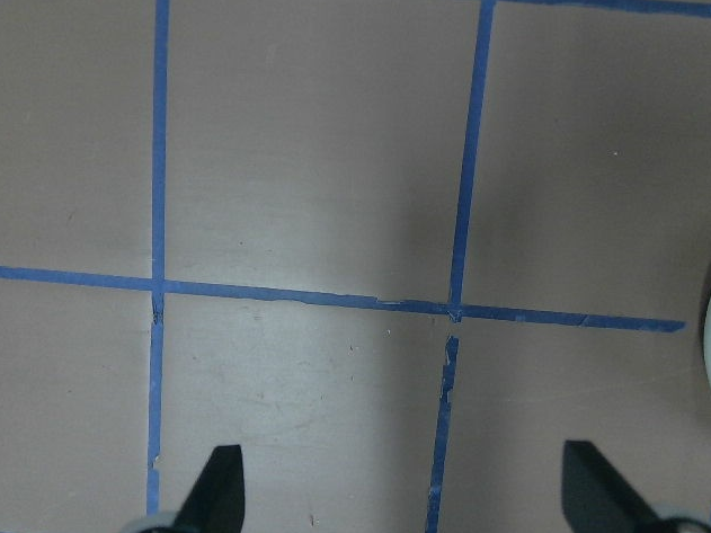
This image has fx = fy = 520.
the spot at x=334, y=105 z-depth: 39.5 cm.
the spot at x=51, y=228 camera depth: 41.5 cm.
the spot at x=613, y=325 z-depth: 41.5 cm.
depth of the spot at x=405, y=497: 44.2 cm.
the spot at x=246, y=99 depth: 39.6 cm.
